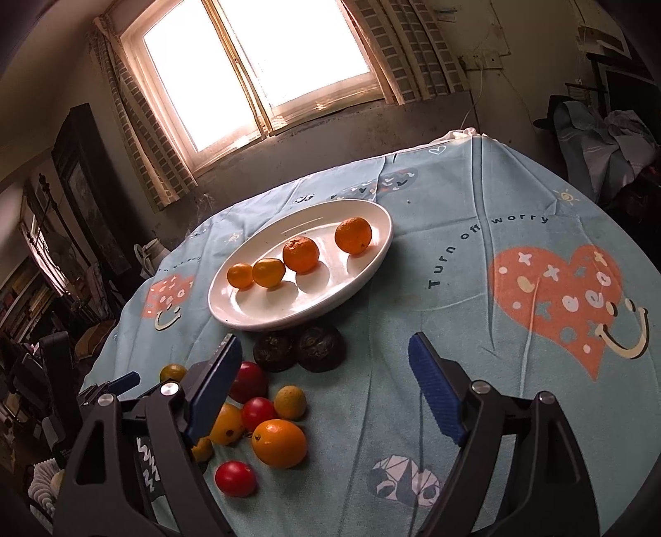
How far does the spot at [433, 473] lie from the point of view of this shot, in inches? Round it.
From where the picture was taken, the spot at [433, 473] is about 4 inches away.
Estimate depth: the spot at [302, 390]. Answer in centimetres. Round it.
The distance from the camera to the spot at [302, 390] is 18 centimetres.
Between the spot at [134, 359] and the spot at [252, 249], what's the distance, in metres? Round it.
A straight line from the spot at [134, 359] to the spot at [252, 249] would be 0.27 metres long.
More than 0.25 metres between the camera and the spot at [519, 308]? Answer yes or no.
no
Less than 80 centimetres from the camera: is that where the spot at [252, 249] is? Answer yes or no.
yes
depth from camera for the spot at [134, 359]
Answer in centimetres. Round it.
Measured from the camera, the spot at [134, 359] is 29 centimetres away.
